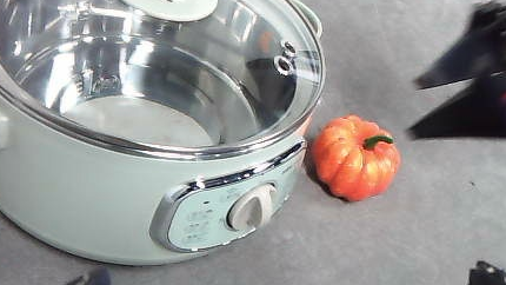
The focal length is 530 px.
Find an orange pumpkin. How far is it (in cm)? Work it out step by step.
Pixel: (355, 154)
Edges: (320, 134), (389, 183)
Size in the image = √((389 − 320)² + (183 − 134)²) = 85 px
Real size ≈ 8.0 cm
Depth = focal length × real size / size in the image = 530 × 8.0 / 85 = 49.9 cm
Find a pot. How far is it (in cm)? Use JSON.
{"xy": [138, 79], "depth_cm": 47.9}
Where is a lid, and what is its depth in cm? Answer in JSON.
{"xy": [125, 34], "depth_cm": 44.4}
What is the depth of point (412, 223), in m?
0.52
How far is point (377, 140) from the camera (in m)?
0.50
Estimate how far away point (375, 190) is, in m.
0.50
